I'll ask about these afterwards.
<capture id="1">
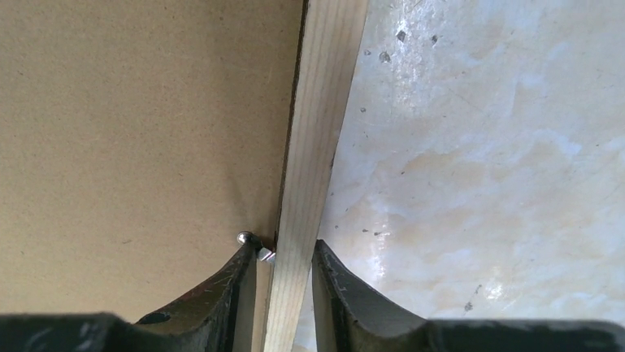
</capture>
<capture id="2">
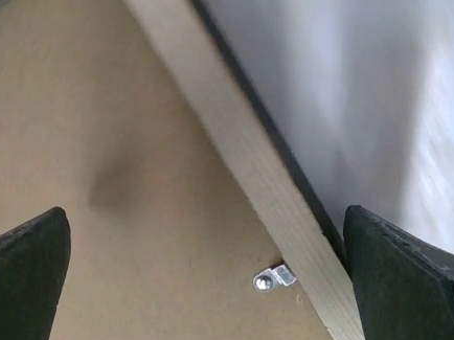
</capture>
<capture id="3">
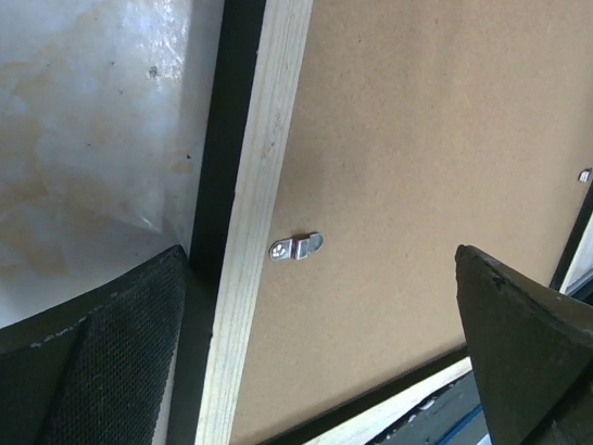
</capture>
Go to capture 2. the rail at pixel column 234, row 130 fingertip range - 1 inch
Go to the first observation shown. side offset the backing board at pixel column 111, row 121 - 2 inches left
